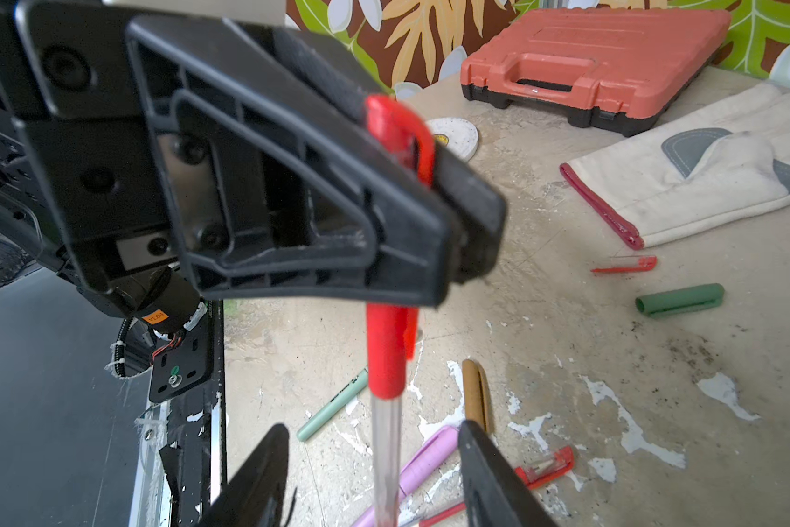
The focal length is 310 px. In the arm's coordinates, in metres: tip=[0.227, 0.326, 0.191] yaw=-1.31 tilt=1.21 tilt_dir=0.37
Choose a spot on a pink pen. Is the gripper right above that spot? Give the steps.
Pink pen: pixel (418, 462)
Spot straight below the gripper: (436, 512)
Gap right in the image ≈ -0.009 m
Gap up in the image ≈ 0.028 m
Image right, in the arm's axes = (cos(yaw), sin(yaw)) = (cos(-1.31), sin(-1.31)) = (0.258, -0.966)
Image up, in the arm's axes = (-sin(yaw), cos(yaw)) = (0.966, 0.258)
Move = gap right × image right + gap up × image up = -0.009 × (0.258, -0.966) + 0.028 × (0.966, 0.258) = (0.025, 0.016) m
Goal = tip + move = (0.227, 0.326) + (0.025, 0.016) = (0.252, 0.342) m
Distance to move = √(0.025² + 0.016²) = 0.030 m
Lined up (within 0.02 m)? 0.030 ≥ 0.02, so no
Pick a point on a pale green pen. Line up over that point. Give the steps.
Pale green pen: pixel (334, 407)
Spot straight below the gripper: (436, 512)
Gap right in the image ≈ -0.081 m
Gap up in the image ≈ 0.071 m
Image right, in the arm's axes = (cos(yaw), sin(yaw)) = (cos(-1.31), sin(-1.31)) = (0.258, -0.966)
Image up, in the arm's axes = (-sin(yaw), cos(yaw)) = (0.966, 0.258)
Move = gap right × image right + gap up × image up = -0.081 × (0.258, -0.966) + 0.071 × (0.966, 0.258) = (0.048, 0.097) m
Goal = tip + move = (0.227, 0.326) + (0.048, 0.097) = (0.275, 0.423) m
Distance to move = √(0.048² + 0.097²) = 0.108 m
Lined up before moving (within 0.02 m)? 0.108 ≥ 0.02, so no
